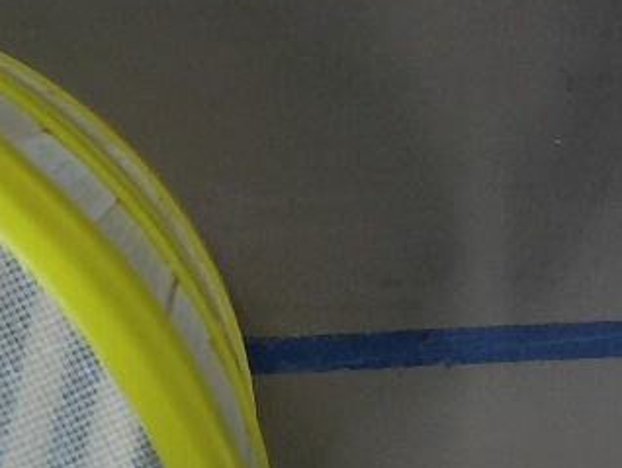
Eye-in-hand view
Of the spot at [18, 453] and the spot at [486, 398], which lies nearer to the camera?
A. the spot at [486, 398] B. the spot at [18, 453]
B
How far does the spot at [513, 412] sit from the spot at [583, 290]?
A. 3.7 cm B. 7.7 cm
A
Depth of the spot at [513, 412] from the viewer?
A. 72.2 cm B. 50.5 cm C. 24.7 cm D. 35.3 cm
C
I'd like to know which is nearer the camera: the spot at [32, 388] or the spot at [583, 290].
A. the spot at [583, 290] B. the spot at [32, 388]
B
